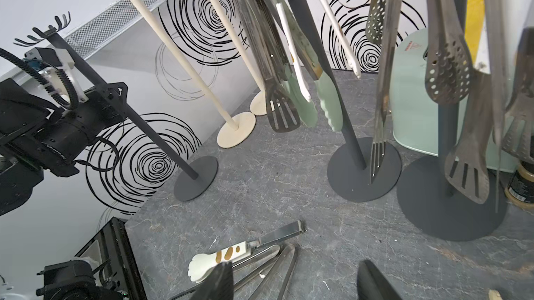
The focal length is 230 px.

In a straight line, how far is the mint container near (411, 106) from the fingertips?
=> 32.9 cm
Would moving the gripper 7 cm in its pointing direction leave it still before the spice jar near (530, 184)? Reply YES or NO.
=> YES
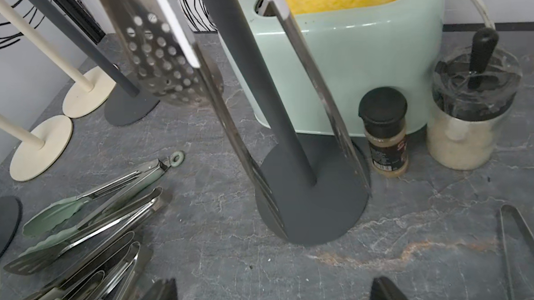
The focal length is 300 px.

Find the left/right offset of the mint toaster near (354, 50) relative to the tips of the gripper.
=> right: 7.1 cm
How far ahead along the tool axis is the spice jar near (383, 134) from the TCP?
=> 17.7 cm
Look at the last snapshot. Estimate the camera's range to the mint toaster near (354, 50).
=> 26.7 cm
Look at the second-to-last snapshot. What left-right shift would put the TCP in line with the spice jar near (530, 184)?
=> right: 28.1 cm
